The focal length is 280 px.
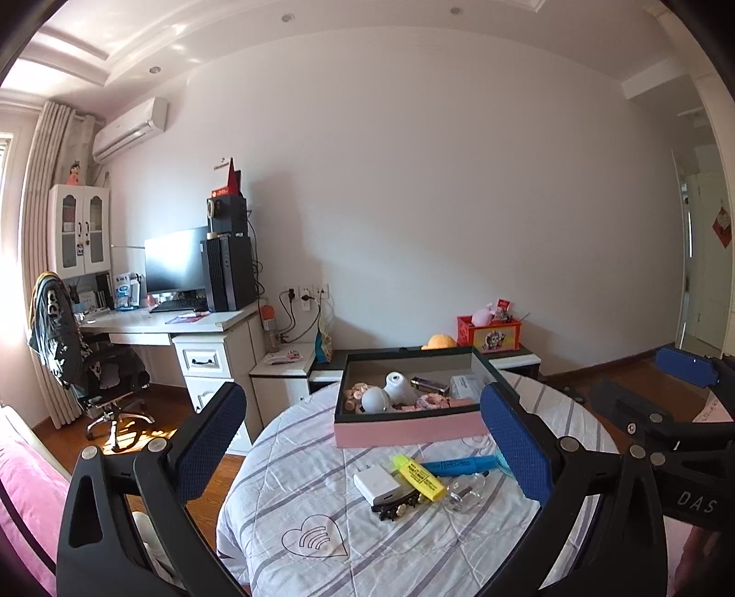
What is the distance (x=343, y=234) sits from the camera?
1.556 metres

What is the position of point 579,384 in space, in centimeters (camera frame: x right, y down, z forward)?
(161.1, 60.4, 155.5)

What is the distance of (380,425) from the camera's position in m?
0.374

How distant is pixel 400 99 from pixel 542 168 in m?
1.022

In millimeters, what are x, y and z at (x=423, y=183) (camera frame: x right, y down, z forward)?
(359, -675, 1491)

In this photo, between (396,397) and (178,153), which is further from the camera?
(178,153)

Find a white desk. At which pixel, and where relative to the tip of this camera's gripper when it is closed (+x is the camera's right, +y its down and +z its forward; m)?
(184, 331), offset (-0.795, 0.097, 0.964)

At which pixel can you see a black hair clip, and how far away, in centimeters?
(395, 508), 25.1 centimeters

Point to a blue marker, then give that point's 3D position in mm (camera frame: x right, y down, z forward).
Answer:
(460, 465), at (127, 210, 304)

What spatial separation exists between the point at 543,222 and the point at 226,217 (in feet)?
6.113

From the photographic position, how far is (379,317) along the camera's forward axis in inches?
64.08

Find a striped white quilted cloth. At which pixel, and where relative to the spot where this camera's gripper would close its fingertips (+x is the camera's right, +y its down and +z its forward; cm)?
(322, 542), offset (-4.0, 21.3, 8.0)

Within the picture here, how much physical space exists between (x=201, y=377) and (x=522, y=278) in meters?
1.865

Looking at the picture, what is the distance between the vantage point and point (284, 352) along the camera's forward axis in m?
1.521

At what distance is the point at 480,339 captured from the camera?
1.404m

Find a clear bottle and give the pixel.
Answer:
(466, 489)

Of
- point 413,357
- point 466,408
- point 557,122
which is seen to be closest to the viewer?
point 466,408

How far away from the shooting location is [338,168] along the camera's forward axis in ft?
4.894

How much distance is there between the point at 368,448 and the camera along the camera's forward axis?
376 mm

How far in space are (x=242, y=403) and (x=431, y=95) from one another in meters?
1.910

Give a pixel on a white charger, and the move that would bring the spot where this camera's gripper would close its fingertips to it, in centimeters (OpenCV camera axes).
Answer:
(377, 482), offset (2.0, 17.7, 15.2)

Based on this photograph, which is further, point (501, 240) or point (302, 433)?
point (501, 240)

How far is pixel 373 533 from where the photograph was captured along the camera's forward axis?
0.223 m
